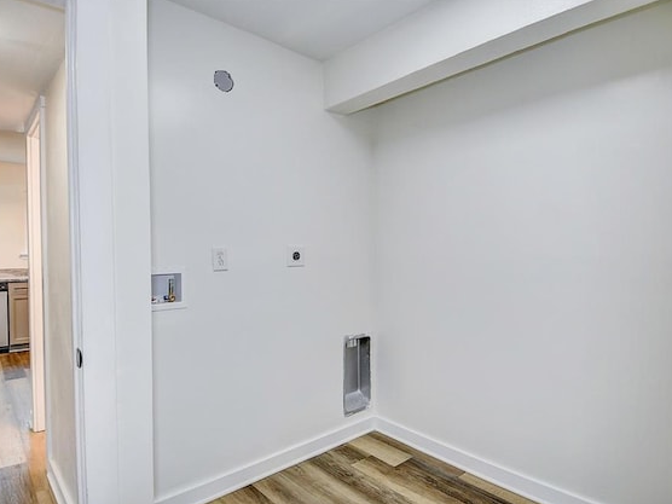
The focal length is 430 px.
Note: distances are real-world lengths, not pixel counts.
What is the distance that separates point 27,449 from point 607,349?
10.9 ft

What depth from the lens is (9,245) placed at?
5.91 meters

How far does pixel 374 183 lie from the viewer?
2.87m

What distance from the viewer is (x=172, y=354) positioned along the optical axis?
201 centimetres

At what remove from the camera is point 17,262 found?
6.08 m

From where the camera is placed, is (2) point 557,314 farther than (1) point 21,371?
No

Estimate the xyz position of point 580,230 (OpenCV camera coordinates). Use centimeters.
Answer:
(109, -10, 194)

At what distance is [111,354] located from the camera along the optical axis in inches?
63.0

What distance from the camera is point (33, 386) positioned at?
2.93 metres

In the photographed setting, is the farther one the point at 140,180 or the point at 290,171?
the point at 290,171

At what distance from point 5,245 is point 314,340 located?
5.55 meters

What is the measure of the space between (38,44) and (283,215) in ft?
4.57

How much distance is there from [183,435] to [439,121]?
215 centimetres

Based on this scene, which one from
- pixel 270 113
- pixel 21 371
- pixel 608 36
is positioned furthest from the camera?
pixel 21 371

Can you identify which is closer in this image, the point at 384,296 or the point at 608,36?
the point at 608,36

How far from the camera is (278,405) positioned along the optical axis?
243cm

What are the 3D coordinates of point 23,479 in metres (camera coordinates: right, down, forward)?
(-1.71, 1.25, 2.34)

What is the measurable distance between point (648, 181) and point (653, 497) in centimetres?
129

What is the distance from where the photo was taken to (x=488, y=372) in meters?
2.30

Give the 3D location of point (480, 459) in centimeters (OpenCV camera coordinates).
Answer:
(78, 112, 234)

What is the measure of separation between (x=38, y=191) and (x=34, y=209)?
0.42 feet

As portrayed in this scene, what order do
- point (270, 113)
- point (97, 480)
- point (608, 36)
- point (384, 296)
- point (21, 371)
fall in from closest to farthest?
1. point (97, 480)
2. point (608, 36)
3. point (270, 113)
4. point (384, 296)
5. point (21, 371)

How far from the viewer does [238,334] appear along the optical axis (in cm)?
224
